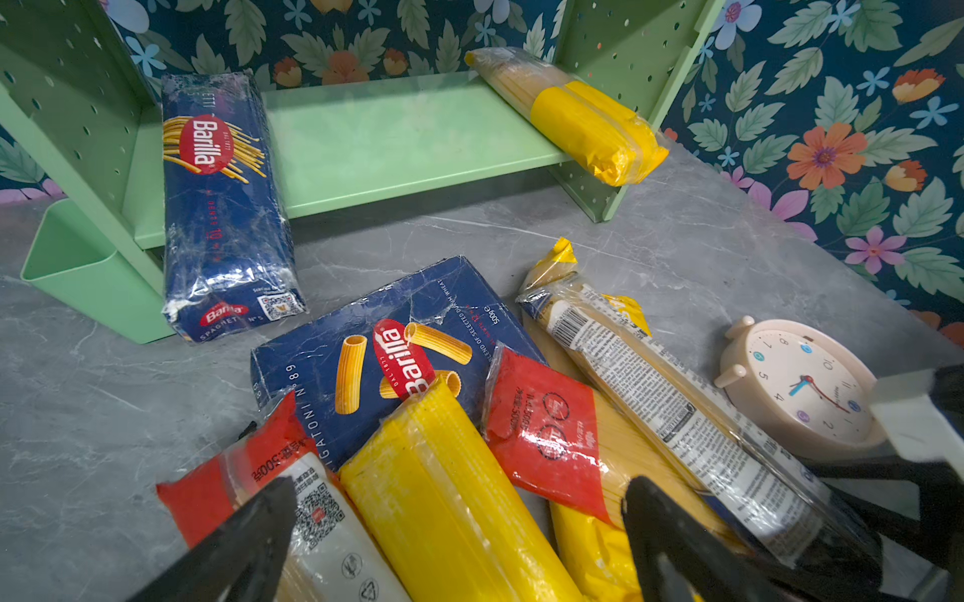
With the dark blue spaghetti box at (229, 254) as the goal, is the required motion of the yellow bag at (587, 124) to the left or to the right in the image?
left
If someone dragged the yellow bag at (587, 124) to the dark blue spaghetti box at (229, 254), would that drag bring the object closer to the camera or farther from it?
closer
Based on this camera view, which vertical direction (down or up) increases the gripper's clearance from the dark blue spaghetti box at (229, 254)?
down
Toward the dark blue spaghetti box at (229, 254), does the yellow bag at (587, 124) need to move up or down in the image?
down
